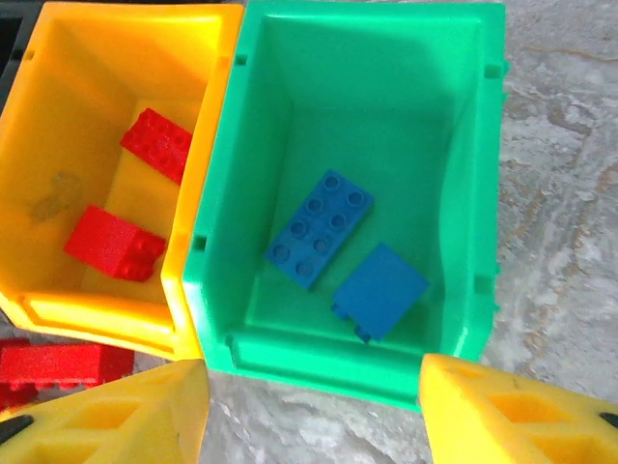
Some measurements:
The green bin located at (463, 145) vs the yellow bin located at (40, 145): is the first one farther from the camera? No.
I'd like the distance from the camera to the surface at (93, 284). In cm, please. 24.3 cm.
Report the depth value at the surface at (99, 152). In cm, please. 24.8 cm.
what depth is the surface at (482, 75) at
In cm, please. 15.6 cm.
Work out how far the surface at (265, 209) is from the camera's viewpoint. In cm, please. 21.7 cm.
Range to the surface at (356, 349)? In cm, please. 17.7 cm.
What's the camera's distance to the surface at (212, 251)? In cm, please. 15.8 cm.
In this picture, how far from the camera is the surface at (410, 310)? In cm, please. 21.0 cm.
